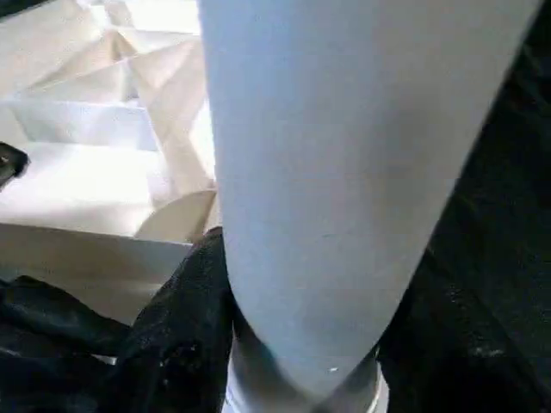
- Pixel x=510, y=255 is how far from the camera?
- 221 mm.
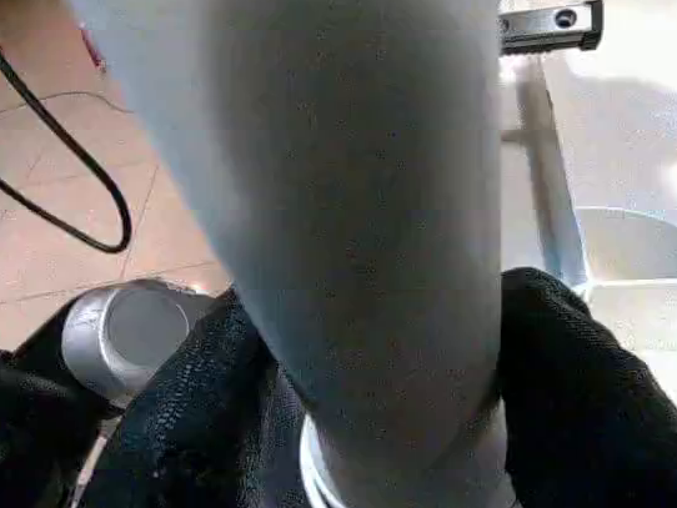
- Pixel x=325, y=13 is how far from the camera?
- 44 mm.
